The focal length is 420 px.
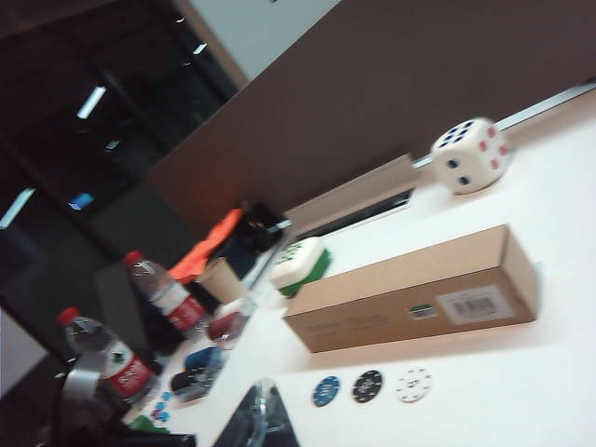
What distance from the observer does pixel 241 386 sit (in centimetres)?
62.4

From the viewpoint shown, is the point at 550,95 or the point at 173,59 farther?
the point at 173,59

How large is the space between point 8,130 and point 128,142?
68.7cm

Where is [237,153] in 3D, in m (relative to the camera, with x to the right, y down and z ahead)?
(-0.164, -0.170, 1.045)

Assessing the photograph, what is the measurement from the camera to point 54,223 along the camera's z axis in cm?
261.9

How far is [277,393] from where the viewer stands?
1.708 ft

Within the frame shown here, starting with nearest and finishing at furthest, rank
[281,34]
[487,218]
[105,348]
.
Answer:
[487,218]
[105,348]
[281,34]

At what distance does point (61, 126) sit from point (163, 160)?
1.967 m

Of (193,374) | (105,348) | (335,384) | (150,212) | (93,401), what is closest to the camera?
(93,401)

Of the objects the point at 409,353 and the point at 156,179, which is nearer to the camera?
the point at 409,353

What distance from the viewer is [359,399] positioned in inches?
17.45

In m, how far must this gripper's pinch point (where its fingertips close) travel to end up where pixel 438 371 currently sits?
0.358

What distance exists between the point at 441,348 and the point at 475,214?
233mm

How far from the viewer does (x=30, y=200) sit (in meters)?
2.561

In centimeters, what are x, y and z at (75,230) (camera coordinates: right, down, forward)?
(-143.5, 5.2, 268.5)

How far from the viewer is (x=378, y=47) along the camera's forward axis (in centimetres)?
74.7

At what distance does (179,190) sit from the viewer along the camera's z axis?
1.228m

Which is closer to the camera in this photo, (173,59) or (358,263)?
(358,263)

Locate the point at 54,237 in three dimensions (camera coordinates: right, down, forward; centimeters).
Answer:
(-152.1, 9.0, 260.2)

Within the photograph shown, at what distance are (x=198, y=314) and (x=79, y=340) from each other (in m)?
0.221

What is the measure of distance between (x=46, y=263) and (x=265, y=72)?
7.487 feet

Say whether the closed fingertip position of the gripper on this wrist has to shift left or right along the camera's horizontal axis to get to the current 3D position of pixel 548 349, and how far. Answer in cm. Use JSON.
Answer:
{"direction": "right", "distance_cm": 21.2}

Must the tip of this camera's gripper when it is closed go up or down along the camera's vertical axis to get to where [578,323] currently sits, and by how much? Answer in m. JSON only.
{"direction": "down", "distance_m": 0.047}

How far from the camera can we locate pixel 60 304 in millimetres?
2525

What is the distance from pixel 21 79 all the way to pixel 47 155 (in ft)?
1.598

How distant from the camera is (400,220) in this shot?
0.725m

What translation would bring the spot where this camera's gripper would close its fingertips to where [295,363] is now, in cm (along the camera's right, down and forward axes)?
(-0.2, 15.7, 48.6)
